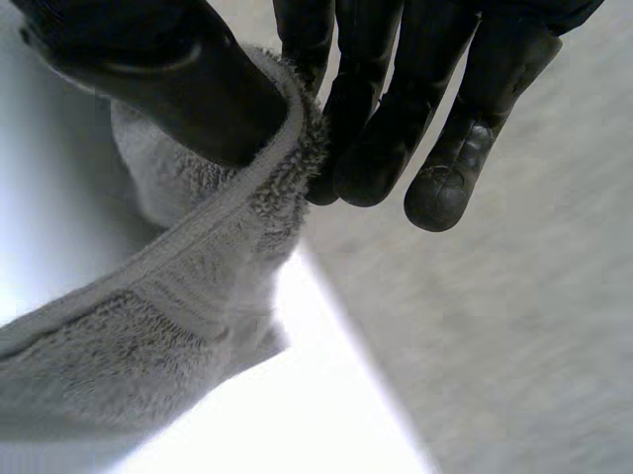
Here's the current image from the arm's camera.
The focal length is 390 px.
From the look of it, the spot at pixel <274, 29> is 69 centimetres from the camera.
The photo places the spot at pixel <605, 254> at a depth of 52 centimetres.
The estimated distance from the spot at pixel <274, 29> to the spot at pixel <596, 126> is 53 centimetres.
